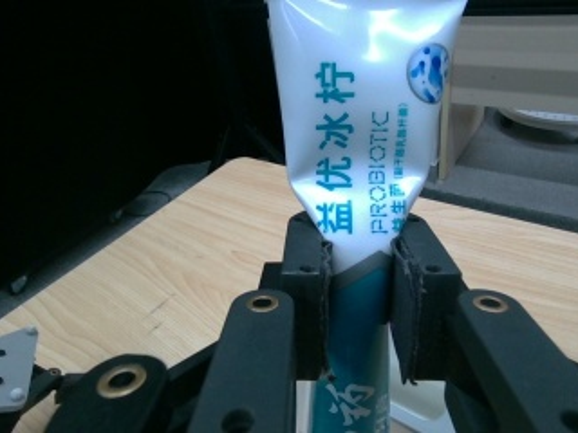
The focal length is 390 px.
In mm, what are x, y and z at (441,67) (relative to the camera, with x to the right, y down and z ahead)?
(31, -30, 77)

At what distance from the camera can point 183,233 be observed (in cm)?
50.4

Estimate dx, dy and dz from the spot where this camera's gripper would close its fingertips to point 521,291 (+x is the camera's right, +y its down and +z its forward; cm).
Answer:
(19.4, 6.0, 22.8)

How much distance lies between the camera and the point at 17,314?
0.437 metres

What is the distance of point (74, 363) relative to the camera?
1.216 ft

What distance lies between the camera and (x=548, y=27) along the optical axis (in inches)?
40.72

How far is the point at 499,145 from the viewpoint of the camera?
1606 millimetres

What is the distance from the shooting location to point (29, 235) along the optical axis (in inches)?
51.21

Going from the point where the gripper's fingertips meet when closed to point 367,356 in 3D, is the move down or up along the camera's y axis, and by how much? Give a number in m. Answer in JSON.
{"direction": "down", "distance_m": 0.025}

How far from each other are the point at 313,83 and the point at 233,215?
0.445m

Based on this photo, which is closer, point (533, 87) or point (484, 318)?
point (484, 318)

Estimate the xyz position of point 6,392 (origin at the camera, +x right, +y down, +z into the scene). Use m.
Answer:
(-0.152, 0.095, 0.222)

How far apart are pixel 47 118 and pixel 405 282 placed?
1392 millimetres

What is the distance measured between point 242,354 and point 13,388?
0.231 meters

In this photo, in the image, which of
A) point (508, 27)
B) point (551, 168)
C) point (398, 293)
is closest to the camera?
point (398, 293)

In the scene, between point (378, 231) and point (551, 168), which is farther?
point (551, 168)

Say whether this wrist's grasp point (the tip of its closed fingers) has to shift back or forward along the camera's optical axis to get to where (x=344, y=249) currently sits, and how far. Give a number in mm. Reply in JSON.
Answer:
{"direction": "back", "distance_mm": 22}

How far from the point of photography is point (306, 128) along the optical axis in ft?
0.272

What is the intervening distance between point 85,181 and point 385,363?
1.464 m

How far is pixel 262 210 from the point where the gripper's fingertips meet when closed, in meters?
0.408

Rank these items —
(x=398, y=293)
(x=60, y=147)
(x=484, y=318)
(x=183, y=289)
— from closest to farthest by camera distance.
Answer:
(x=484, y=318), (x=398, y=293), (x=183, y=289), (x=60, y=147)

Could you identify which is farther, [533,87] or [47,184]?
[47,184]

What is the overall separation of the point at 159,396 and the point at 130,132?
5.010 feet

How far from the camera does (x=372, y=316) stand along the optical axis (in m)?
0.091

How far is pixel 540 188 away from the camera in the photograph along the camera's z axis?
1333 mm

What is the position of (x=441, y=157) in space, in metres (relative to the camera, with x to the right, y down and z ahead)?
(0.582, -0.223, 1.448)
